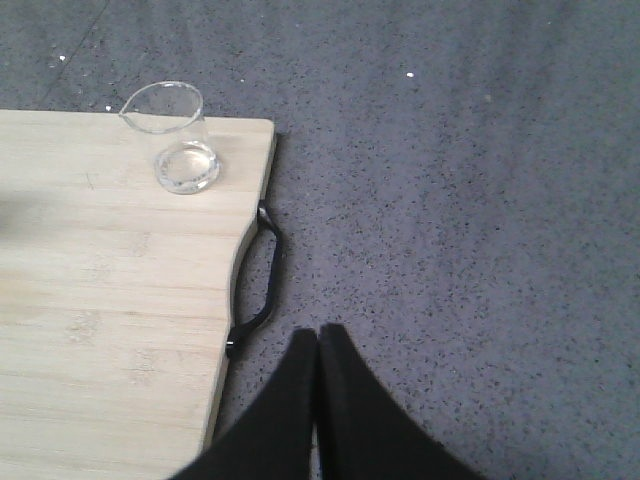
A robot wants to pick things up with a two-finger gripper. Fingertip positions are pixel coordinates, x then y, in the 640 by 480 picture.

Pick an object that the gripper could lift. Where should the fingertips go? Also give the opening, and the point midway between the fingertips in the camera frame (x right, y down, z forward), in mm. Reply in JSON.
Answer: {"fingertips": [[117, 154], [225, 124]], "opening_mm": 74, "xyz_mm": [-102, -61, 331]}

